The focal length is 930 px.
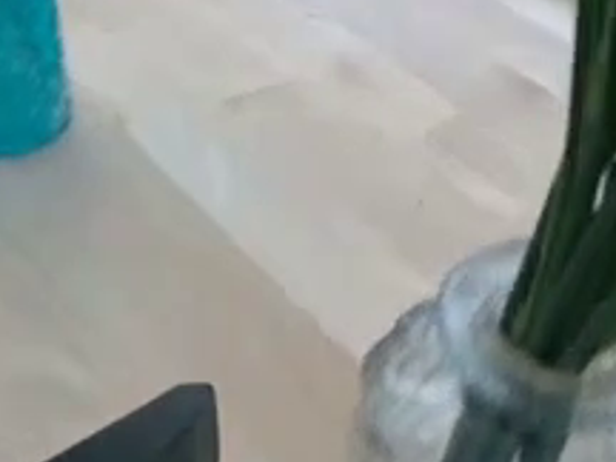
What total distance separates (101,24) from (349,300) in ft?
0.735

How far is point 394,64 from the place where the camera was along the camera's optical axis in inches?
17.79

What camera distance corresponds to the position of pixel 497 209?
36.4 cm

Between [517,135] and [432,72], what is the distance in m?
0.062

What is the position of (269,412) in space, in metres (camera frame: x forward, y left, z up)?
(0.281, 0.011, -0.055)

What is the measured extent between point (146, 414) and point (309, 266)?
23.7 centimetres

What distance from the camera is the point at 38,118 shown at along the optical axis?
0.374 meters

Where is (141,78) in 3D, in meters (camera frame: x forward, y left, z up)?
(0.428, 0.075, 0.069)

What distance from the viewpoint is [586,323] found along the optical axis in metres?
0.106

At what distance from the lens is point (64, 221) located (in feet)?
1.135

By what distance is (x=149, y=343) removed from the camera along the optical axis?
30.0cm

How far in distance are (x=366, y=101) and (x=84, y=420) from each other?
20.8 centimetres

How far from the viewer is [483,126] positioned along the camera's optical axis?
412mm

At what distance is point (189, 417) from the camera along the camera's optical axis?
94mm

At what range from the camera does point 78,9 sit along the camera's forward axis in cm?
47.7

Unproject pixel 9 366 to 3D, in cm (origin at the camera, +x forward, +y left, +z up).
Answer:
(28.9, 9.1, -4.2)

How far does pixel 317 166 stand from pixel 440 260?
0.233 ft

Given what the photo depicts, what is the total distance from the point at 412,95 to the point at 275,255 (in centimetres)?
13.1
